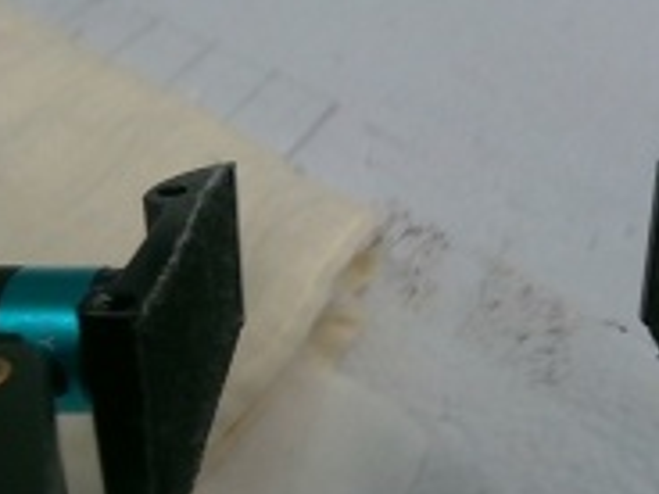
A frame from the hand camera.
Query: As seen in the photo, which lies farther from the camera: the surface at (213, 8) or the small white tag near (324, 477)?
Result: The surface at (213, 8), it's more distant.
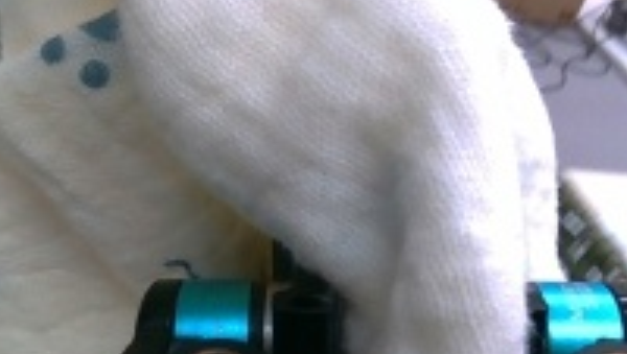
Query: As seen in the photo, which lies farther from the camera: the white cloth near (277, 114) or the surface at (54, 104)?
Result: The surface at (54, 104), it's more distant.
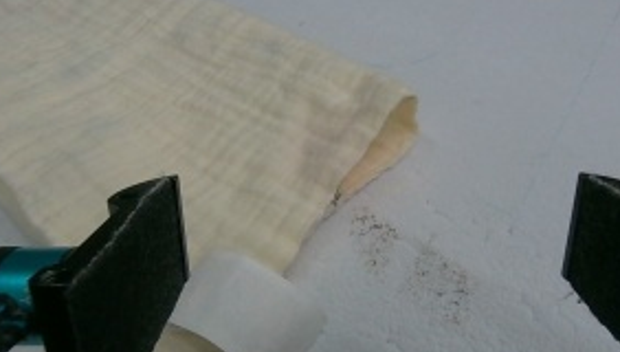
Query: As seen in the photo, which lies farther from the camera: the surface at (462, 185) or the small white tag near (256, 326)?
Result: The surface at (462, 185), it's more distant.
